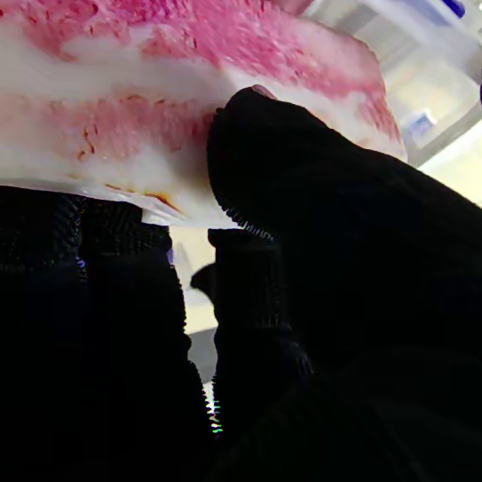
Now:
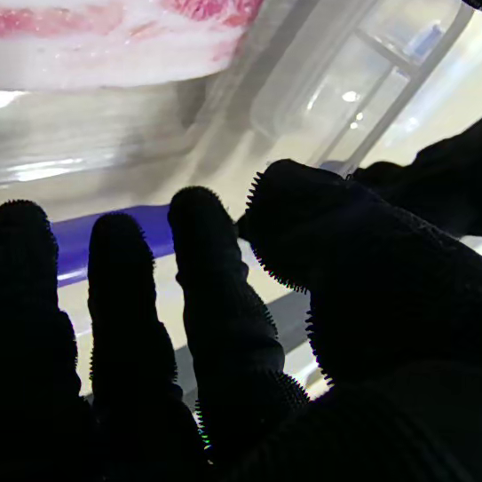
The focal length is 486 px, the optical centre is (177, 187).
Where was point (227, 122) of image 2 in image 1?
hidden
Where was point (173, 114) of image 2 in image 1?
hidden
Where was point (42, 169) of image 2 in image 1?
out of view
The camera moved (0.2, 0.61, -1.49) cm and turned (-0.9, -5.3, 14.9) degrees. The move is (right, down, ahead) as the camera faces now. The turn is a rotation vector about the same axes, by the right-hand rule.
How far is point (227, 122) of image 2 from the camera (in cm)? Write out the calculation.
Match in image 1: hidden, so can't triangulate
Depth by eye ≈ 25.2 cm
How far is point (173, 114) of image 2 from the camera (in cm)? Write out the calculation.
Match in image 1: hidden, so can't triangulate
Depth by eye ≈ 22.1 cm
